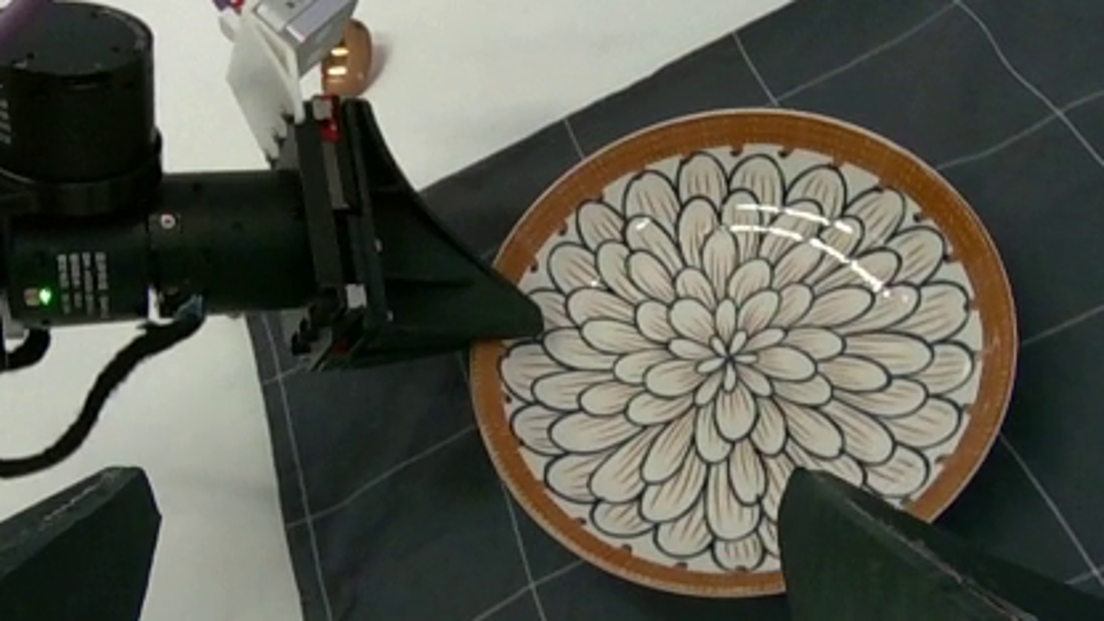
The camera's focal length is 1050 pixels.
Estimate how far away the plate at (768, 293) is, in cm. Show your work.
Physical span: about 20.9 cm
Opposite edges: (496, 466), (982, 227)
Span in pixels = sqrt((982 - 496)^2 + (466 - 227)^2) = 542 px
Distance = focal length * physical span / span in pixels = 1050 * 20.9 / 542 = 40.5 cm
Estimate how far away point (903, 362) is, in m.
0.397
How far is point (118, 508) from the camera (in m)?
0.135
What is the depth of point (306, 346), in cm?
43.2
